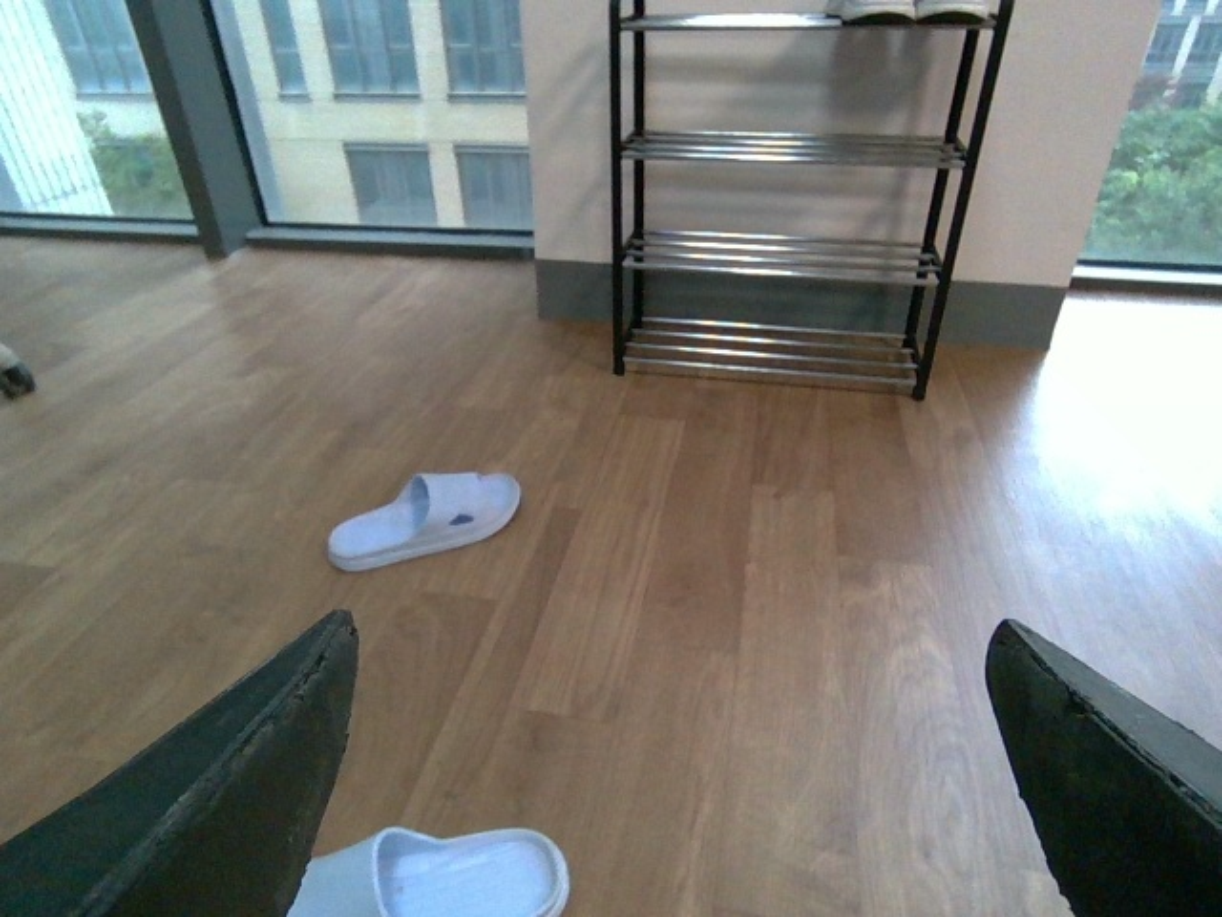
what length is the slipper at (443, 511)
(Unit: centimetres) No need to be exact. 24 cm
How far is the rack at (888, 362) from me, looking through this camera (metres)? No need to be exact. 1.34 m
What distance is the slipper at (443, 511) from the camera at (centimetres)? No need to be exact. 91 cm
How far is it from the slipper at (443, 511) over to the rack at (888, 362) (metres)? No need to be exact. 0.85 m
